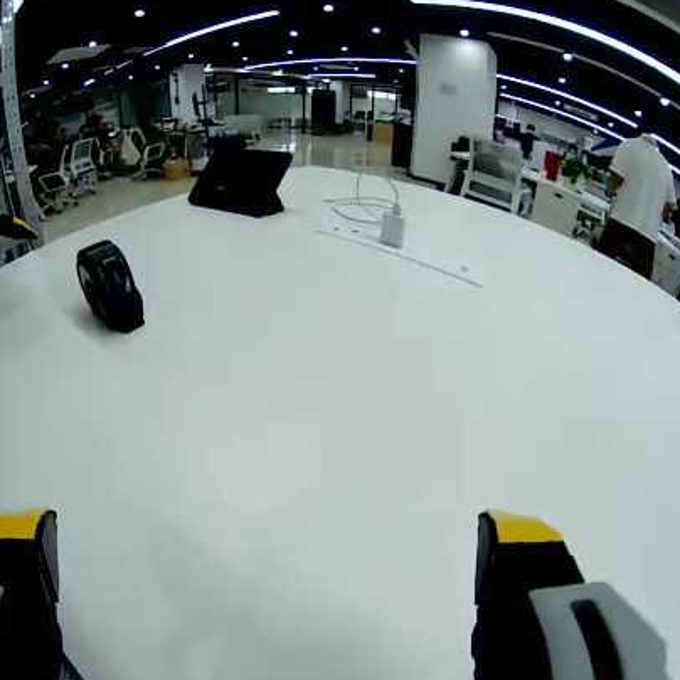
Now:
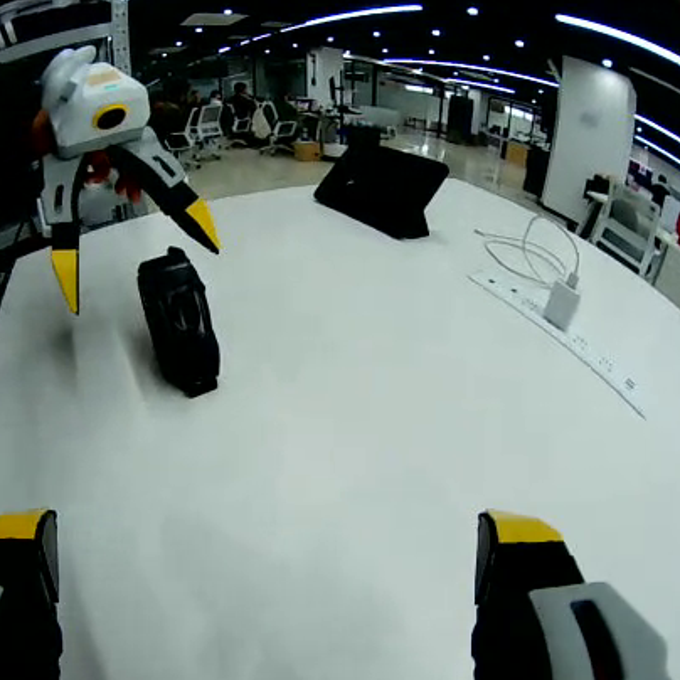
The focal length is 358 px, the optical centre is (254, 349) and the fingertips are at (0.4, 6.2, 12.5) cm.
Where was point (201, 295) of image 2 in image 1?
[124, 262]
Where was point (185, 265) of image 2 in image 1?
[110, 245]
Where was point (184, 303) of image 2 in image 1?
[115, 266]
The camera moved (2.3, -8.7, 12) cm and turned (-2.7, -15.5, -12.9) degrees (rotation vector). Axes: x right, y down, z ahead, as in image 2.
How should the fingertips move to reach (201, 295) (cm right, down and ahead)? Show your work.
In image 1: (124, 262)
Lens distortion: too large to triangulate
Estimated depth ~ 25.0 cm
Right of the camera = (x - centre x) * depth / focal length = (201 - 254) * 25.0 / 358 = -3.7 cm
Down from the camera = (y - centre y) * depth / focal length = (295 - 349) * 25.0 / 358 = -3.8 cm
From the fingertips = (right, down, depth) - fingertips = (-3.7, -3.8, 25.0) - (0.4, 6.2, 12.5) = (-4.1, -10.0, 12.5) cm
Between the fingers? no
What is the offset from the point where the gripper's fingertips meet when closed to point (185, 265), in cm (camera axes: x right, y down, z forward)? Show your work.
In image 1: (110, 245)
Lens distortion: too large to triangulate
Estimated depth ~ 24.9 cm
Right of the camera ~ -4.9 cm
Down from the camera ~ -6.0 cm
From the fingertips = (right, down, depth) - fingertips = (-4.9, -6.0, 24.9) - (0.4, 6.2, 12.5) = (-5.3, -12.2, 12.4) cm
Between the fingers? no
